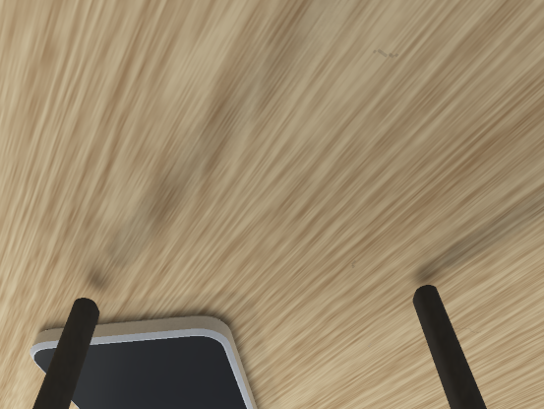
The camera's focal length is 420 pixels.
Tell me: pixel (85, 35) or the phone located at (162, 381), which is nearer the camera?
Out of pixel (85, 35) and the phone located at (162, 381), closest to the camera is pixel (85, 35).
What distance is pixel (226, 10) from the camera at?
From where the picture was taken, pixel (226, 10) is about 0.082 m away.
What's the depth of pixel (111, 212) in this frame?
Measured from the camera, pixel (111, 212) is 0.115 m away.
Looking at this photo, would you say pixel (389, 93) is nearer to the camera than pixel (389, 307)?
yes
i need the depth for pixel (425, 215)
From the viewpoint of this photo, pixel (425, 215) is 0.118 m away.
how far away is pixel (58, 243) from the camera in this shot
Pixel (58, 243) is at a depth of 0.123 m.
